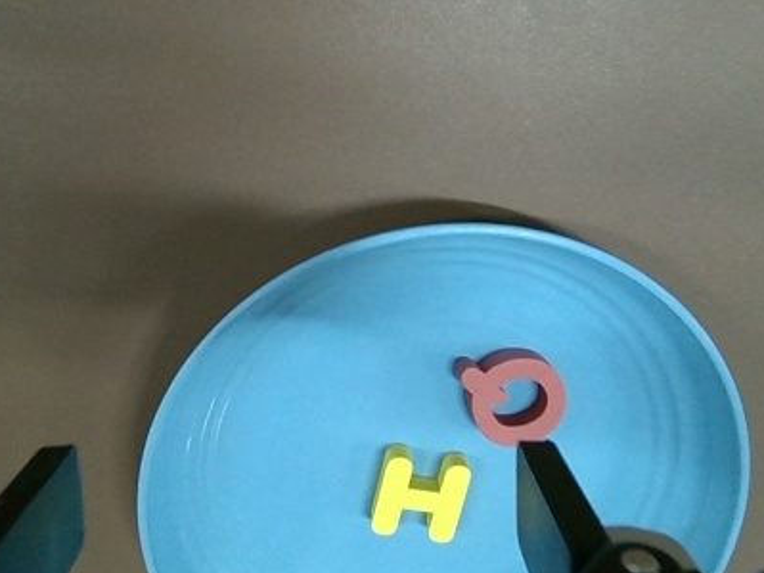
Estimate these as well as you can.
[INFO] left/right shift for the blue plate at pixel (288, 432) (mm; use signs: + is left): 9
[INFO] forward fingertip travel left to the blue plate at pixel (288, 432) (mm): 81
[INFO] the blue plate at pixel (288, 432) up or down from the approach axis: down
